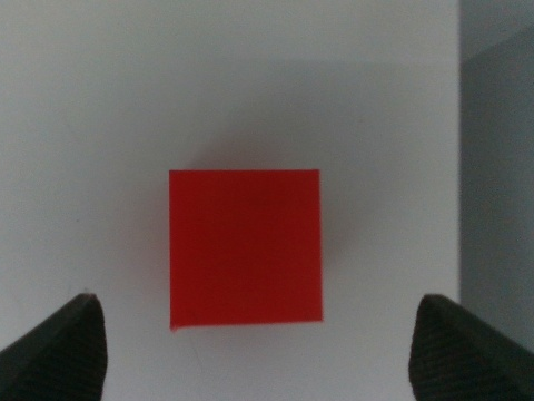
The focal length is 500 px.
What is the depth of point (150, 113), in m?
0.203
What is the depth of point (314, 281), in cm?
15.4
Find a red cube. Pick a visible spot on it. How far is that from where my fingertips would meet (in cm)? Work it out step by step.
Where the fingertips would meet: at (255, 338), depth ≈ 11.9 cm
Red cube: at (245, 247), depth ≈ 15.2 cm
Forward = object depth - fingertip depth = 15.2 - 11.9 = 3.3 cm
Right of the fingertips ≈ -0.1 cm
Down from the fingertips ≈ -1.8 cm
Distance = √(forward² + right² + down²) = √(3.3² + (-0.1)² + (-1.8)²) = 3.8 cm
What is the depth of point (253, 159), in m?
0.205
